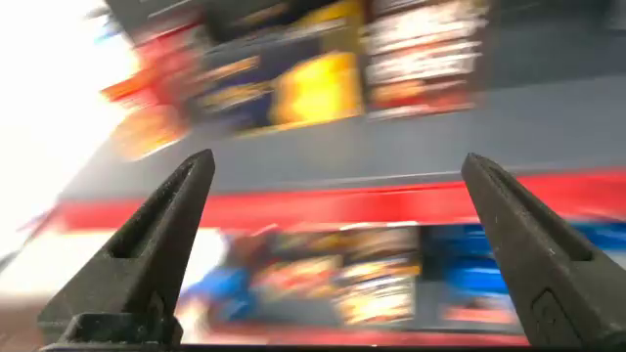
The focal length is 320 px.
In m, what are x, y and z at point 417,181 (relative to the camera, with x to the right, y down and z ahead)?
(0.095, 0.002, 0.293)

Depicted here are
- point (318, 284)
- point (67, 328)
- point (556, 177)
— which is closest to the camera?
point (67, 328)

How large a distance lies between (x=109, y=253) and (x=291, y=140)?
302mm

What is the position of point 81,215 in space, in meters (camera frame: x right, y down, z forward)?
(-0.275, 0.044, 0.384)

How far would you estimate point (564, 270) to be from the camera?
0.07 m

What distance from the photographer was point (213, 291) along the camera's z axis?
627 millimetres

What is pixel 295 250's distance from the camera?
2.187ft

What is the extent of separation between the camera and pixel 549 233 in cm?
8.4

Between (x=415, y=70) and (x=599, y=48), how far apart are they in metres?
0.24

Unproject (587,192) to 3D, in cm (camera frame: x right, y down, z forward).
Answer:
(22.6, 1.1, 26.4)

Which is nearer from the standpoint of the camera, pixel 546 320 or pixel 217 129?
pixel 546 320

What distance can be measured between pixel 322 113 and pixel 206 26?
244 mm

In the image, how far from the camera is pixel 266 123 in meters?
0.38

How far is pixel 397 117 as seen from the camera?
35.2 centimetres

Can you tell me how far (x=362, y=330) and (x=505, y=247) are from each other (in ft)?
1.89

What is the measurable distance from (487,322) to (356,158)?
0.42 meters

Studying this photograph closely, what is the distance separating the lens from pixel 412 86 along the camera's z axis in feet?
1.06

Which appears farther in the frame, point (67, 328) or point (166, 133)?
point (166, 133)

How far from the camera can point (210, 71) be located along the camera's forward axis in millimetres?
341

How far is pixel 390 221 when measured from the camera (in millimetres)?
309

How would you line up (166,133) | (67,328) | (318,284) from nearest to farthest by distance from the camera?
(67,328)
(166,133)
(318,284)

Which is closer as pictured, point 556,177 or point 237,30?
point 556,177

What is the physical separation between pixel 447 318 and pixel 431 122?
0.39 m
